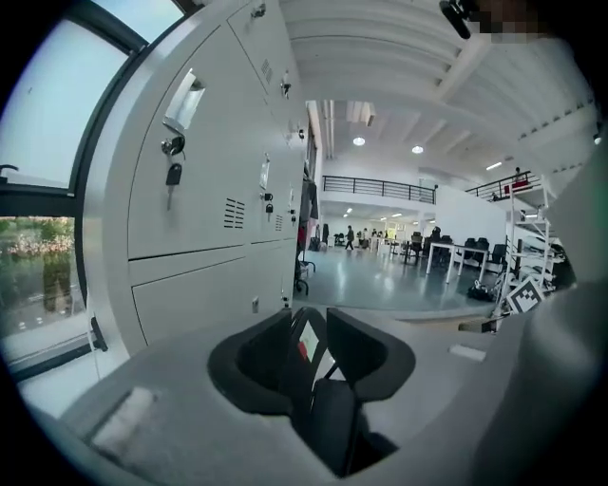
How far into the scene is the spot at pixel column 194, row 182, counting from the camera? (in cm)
The depth is 17.3 centimeters.

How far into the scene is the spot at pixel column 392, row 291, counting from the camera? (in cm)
The depth is 174.2 centimeters.

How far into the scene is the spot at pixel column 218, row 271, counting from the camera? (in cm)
The depth is 25.1 centimeters.

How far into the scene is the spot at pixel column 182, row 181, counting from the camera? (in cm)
The depth is 15.3 centimeters.

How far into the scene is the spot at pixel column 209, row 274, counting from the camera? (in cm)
The depth is 22.6 centimeters.

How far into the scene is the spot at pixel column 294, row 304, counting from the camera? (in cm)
The depth is 142.5 centimeters.

